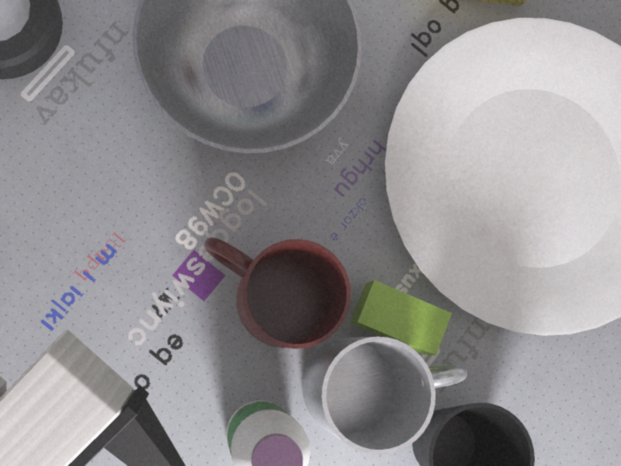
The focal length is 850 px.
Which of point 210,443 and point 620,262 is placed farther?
point 620,262

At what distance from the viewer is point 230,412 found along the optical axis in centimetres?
65.5

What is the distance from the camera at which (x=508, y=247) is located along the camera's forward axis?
696mm

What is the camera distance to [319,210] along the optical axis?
26.92 inches

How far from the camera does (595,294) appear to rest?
68.9 centimetres

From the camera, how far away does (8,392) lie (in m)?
0.374

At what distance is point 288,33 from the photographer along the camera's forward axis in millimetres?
692

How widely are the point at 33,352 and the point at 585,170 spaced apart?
466mm

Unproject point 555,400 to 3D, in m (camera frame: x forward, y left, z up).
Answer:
(0.689, -0.198, -0.135)

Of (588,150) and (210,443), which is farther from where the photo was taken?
(588,150)

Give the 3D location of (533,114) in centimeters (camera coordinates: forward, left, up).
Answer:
(71.3, -18.7, 9.9)

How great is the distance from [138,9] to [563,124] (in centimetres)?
35.8

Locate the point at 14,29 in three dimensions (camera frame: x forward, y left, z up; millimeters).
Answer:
(628, 218, 149)

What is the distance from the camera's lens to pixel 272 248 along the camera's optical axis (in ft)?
1.899

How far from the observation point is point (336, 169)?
690 millimetres

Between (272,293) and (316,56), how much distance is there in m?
0.192

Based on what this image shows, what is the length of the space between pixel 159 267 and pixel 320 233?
12.9cm

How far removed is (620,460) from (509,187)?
9.35 inches

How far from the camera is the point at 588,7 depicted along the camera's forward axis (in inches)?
28.99

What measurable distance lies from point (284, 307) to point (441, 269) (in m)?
0.127
